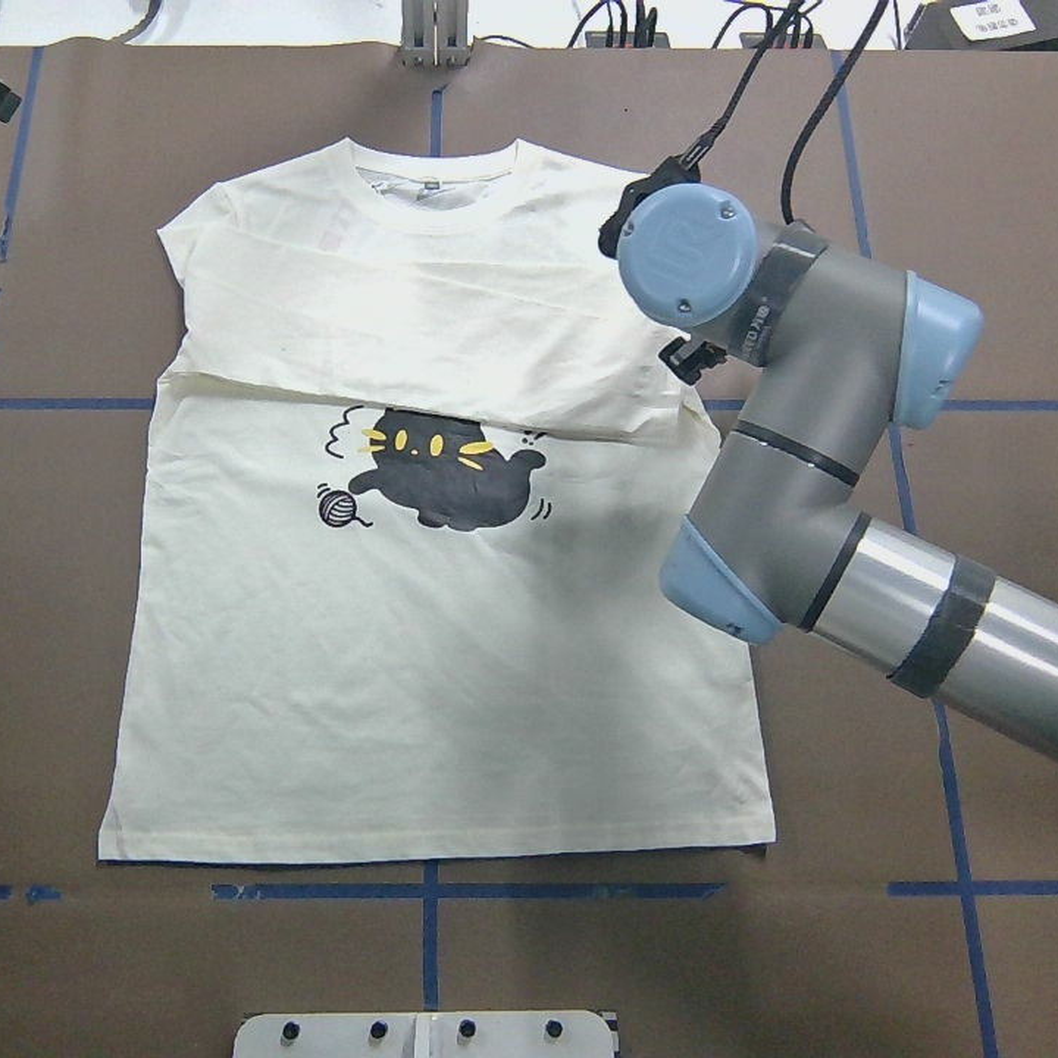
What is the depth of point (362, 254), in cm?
94.3
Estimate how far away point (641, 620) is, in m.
0.828
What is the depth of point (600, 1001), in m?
0.733
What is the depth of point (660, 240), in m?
0.563
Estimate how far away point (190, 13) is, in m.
1.202
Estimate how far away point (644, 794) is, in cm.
78.1
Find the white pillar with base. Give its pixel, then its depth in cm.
(426, 1033), 69.9 cm
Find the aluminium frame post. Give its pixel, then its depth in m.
(434, 33), 0.991 m
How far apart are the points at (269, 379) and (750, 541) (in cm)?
48.5
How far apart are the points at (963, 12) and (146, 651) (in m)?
1.068
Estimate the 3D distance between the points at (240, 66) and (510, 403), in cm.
46.2
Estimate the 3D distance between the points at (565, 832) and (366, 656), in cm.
20.4
